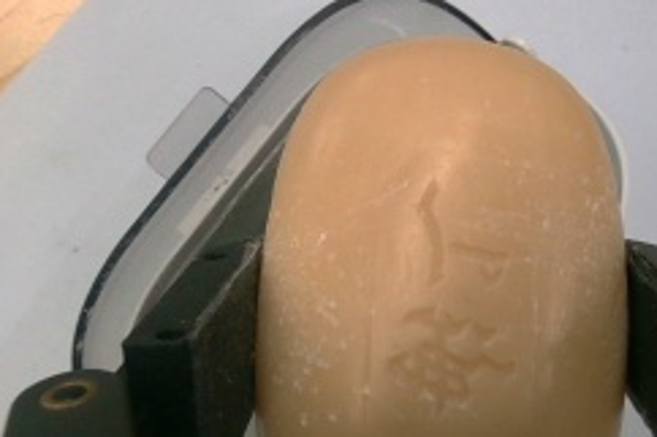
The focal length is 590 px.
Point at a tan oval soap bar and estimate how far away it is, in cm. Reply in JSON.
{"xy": [443, 291], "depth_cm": 7.6}
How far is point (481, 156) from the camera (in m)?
0.08
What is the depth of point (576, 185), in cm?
8.4
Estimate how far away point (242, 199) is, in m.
0.15
